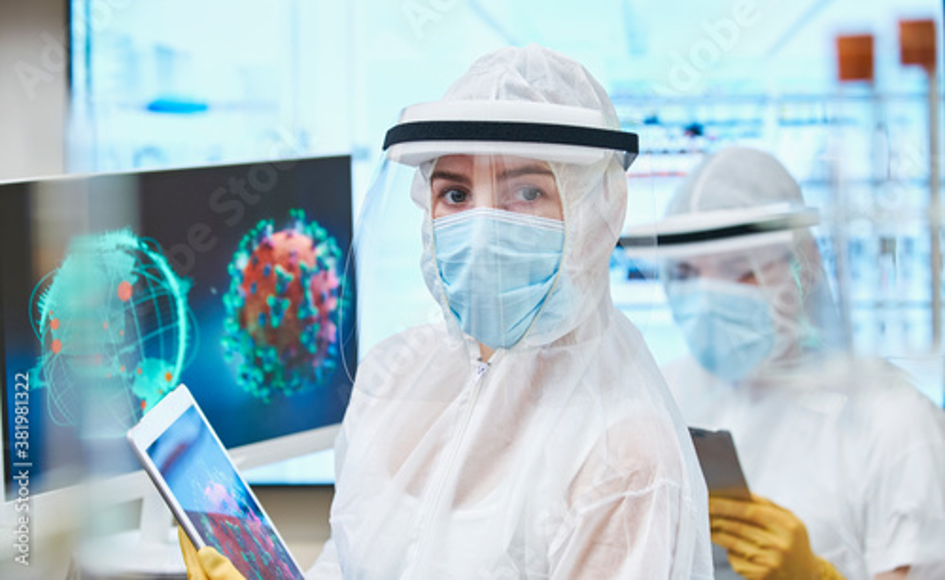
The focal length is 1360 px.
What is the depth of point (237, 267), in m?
1.648
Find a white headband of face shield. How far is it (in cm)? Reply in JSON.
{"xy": [507, 133], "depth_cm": 119.2}
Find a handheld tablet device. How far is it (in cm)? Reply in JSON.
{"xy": [721, 463], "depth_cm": 156.5}
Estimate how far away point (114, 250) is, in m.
1.550
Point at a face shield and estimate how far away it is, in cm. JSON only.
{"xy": [490, 221], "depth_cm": 121.1}
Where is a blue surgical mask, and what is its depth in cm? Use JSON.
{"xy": [498, 271], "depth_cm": 122.3}
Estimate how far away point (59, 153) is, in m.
1.907
